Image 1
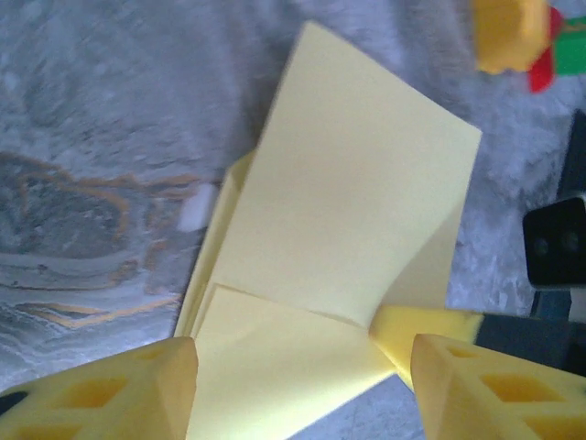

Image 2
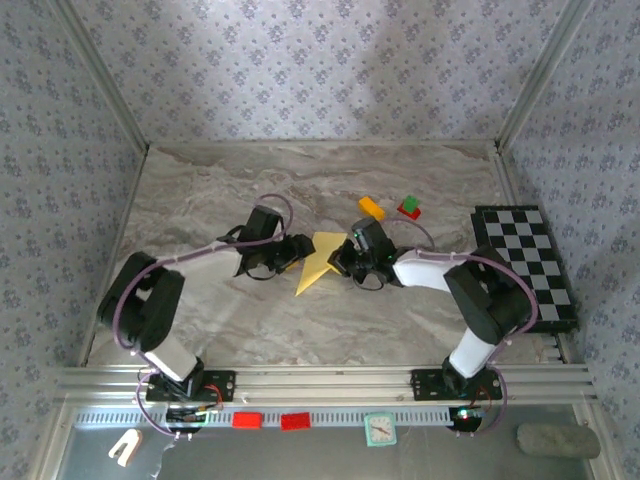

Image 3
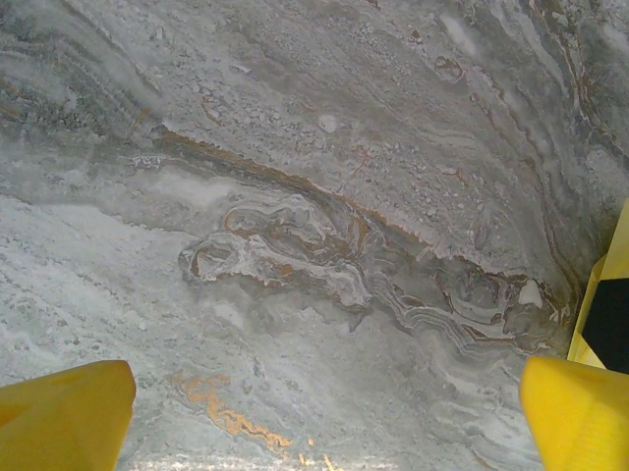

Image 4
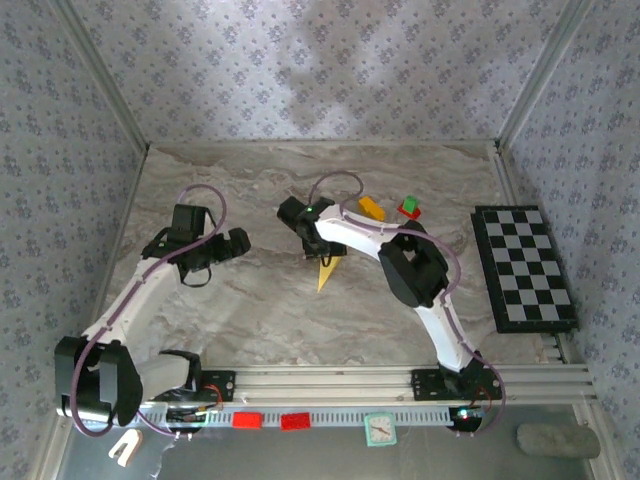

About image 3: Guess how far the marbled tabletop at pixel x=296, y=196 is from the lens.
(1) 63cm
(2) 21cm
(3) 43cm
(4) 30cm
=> (2) 21cm
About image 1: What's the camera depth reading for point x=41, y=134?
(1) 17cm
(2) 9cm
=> (2) 9cm
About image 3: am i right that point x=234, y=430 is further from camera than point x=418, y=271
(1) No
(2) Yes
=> (1) No
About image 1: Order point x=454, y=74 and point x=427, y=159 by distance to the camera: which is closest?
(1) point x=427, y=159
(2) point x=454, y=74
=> (1) point x=427, y=159
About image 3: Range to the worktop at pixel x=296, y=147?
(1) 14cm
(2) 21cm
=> (2) 21cm
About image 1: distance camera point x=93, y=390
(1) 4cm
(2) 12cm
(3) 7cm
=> (3) 7cm
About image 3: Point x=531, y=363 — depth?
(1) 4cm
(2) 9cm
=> (2) 9cm
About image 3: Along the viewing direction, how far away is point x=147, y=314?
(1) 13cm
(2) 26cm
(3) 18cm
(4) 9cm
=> (3) 18cm
